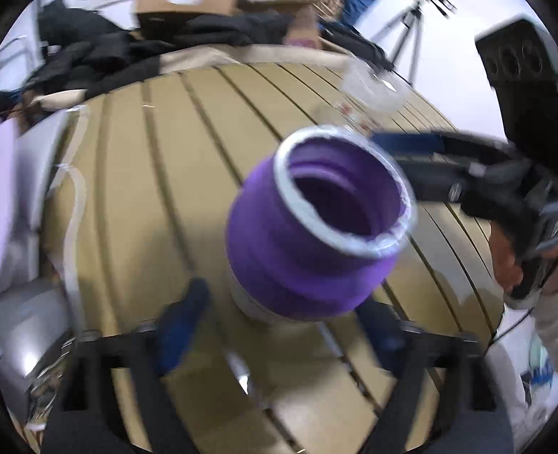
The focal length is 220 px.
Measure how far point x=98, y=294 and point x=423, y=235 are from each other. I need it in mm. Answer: About 292mm
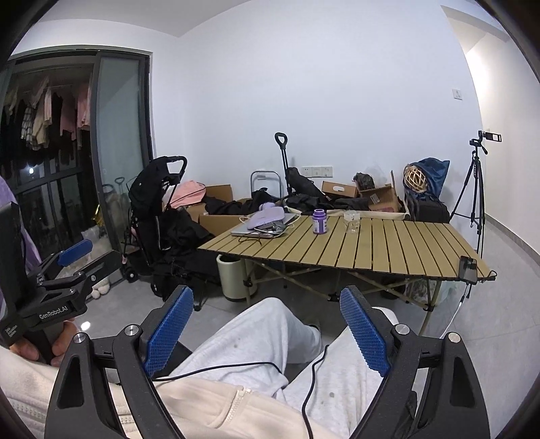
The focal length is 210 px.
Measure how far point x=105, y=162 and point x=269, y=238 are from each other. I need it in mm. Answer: About 1651mm
